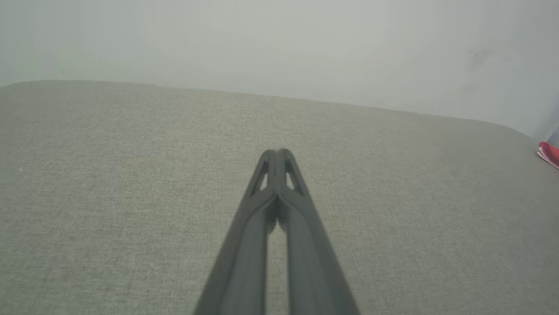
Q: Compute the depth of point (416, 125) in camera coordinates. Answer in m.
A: 0.448 m
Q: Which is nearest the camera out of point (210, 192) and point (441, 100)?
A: point (210, 192)
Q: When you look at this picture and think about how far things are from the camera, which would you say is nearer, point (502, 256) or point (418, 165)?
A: point (502, 256)
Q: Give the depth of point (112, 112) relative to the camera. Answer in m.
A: 0.338 m
